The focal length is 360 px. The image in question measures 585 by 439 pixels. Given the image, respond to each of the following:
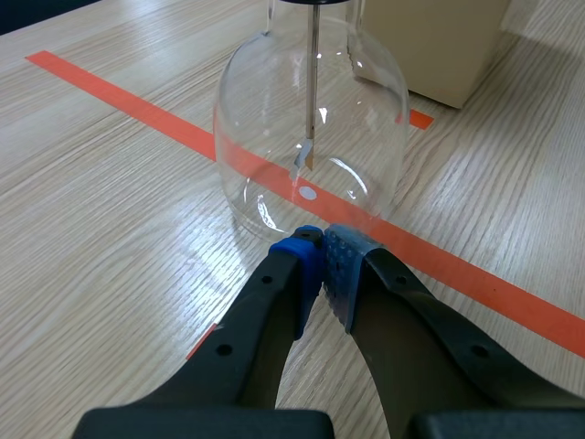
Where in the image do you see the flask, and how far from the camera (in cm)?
(311, 138), 14.7 cm

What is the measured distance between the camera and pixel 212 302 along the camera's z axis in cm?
17.3

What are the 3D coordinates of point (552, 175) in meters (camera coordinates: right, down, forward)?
(0.169, -0.034, 0.234)

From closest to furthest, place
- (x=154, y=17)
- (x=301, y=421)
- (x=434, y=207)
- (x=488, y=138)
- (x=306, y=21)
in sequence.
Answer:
(x=301, y=421) → (x=306, y=21) → (x=434, y=207) → (x=488, y=138) → (x=154, y=17)

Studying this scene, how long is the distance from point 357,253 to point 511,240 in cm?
14.2

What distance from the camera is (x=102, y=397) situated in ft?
0.479

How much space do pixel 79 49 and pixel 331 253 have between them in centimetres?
34.1

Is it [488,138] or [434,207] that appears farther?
[488,138]

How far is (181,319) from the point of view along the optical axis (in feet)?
0.550

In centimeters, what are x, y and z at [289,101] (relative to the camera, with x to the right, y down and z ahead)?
(-0.2, -4.8, 13.6)

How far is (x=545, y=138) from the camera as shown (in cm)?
25.8

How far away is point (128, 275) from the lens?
7.13 inches

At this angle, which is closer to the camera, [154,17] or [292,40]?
[292,40]

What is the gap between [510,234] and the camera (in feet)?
0.665

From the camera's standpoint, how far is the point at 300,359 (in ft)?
0.515

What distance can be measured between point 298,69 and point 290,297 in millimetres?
83

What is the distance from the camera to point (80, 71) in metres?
0.301
